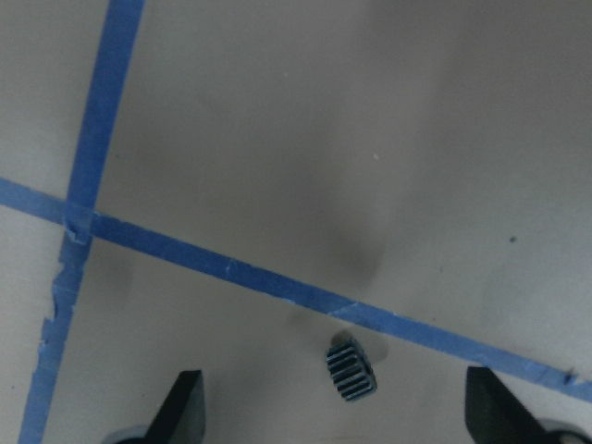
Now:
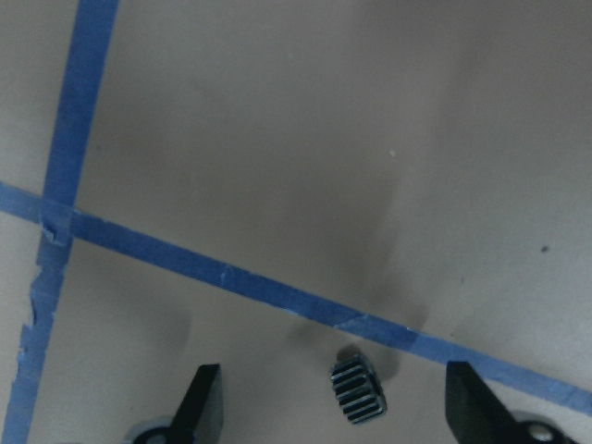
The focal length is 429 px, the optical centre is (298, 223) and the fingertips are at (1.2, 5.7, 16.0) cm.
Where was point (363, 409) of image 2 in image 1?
[355, 386]
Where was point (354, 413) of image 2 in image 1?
[347, 391]
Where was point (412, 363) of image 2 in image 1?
[399, 345]
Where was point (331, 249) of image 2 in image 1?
[324, 244]
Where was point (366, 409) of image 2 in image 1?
[358, 386]
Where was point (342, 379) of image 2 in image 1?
[336, 360]
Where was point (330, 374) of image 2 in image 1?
[325, 356]
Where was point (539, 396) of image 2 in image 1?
[516, 375]
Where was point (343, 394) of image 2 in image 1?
[337, 373]
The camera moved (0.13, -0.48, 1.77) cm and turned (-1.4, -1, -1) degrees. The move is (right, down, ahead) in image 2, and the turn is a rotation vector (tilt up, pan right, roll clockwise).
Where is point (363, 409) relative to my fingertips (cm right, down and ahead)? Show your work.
Same point in image 1: (355, 386)
Lens distortion: small
Corrected for the turn = (355, 386) rotated by (1.4, 1, 1) degrees = (359, 376)
Disparity in y = 376 - 409 = -33 px
Pixels from centre = 376 - 223 = 153 px
Depth = (focal length * move down - pixels from centre * move ahead) / disparity = (429 * (-0.48) - 153 * 1.77) / (-33) = (-205.92 - 270.81) / (-33) = -476.73 / (-33) = 14.4 cm
Right of the camera = (x - centre x) * depth / focal length = (363 - 298) * 14.4 / 429 = 2.2 cm
Down from the camera = (y - centre y) * depth / focal length = (409 - 223) * 14.4 / 429 = 6.2 cm
Offset = (right, down, depth) - fingertips = (2.2, 6.2, 14.4) - (1.2, 5.7, 16.0) = (1.0, 0.5, -1.6) cm
Between the fingers? yes
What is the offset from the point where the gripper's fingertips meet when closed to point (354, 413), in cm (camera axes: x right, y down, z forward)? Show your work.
Same point in image 1: (347, 391)
Lens distortion: small
Corrected for the turn = (347, 391) rotated by (1.4, 1, 1) degrees = (351, 380)
Disparity in y = 380 - 413 = -33 px
Pixels from centre = 380 - 223 = 157 px
Depth = (focal length * move down - pixels from centre * move ahead) / disparity = (429 * (-0.48) - 157 * 1.77) / (-33) = (-205.92 - 277.89) / (-33) = -483.81 / (-33) = 14.7 cm
Right of the camera = (x - centre x) * depth / focal length = (354 - 298) * 14.7 / 429 = 1.9 cm
Down from the camera = (y - centre y) * depth / focal length = (413 - 223) * 14.7 / 429 = 6.5 cm
Offset = (right, down, depth) - fingertips = (1.9, 6.5, 14.7) - (1.2, 5.7, 16.0) = (0.7, 0.8, -1.3) cm
Between the fingers? yes
